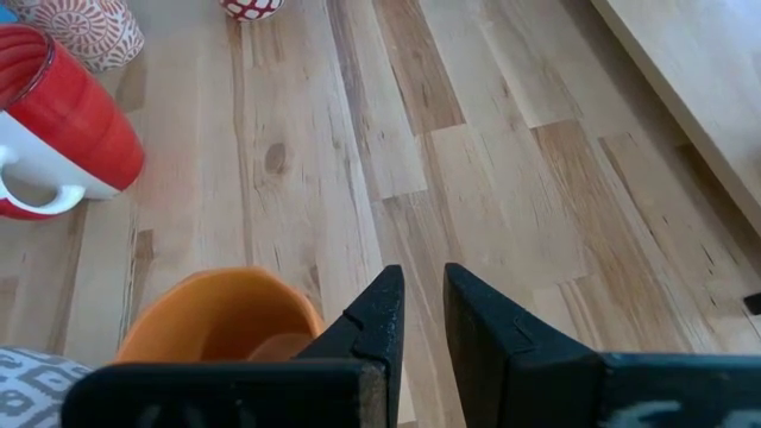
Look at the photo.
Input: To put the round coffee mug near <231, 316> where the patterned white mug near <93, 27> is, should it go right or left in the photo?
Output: Left.
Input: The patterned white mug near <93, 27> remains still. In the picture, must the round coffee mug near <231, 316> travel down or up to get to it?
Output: Up.
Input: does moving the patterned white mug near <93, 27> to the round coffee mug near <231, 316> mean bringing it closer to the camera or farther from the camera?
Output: Closer.
